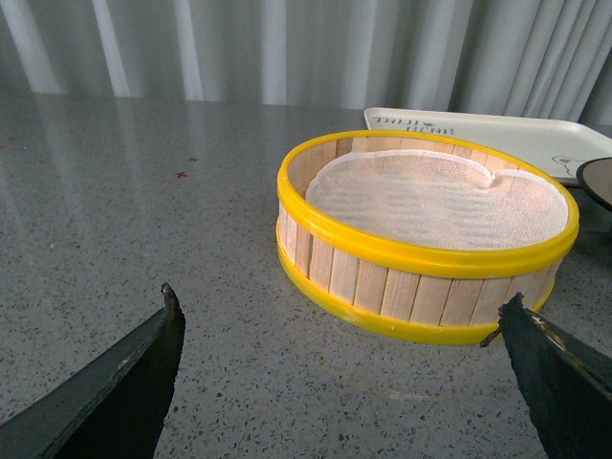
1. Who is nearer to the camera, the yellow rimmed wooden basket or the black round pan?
The yellow rimmed wooden basket
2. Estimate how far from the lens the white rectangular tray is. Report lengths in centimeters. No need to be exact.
59 cm
